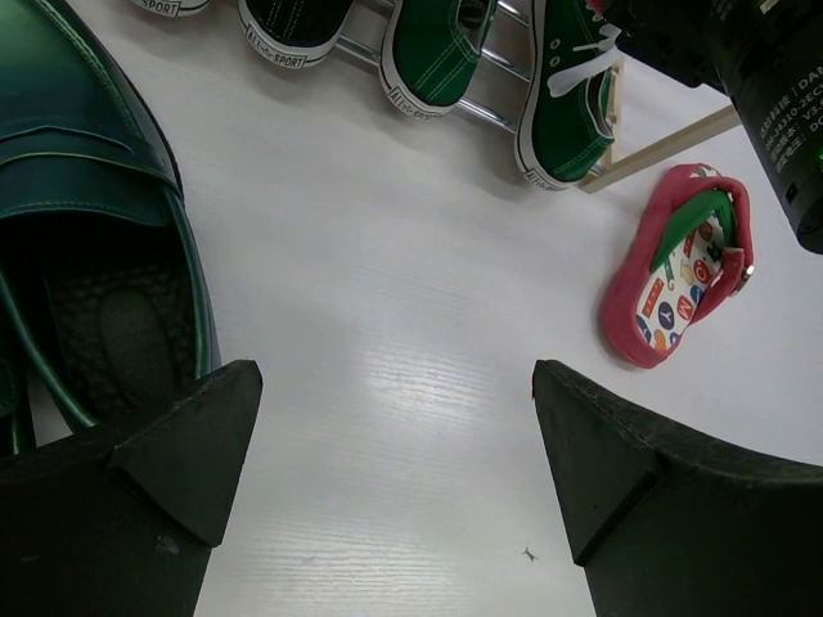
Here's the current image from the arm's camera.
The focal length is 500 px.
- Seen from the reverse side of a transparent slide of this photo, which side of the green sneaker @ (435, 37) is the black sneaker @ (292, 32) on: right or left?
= right
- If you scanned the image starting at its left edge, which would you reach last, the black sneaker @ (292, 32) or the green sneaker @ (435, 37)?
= the green sneaker
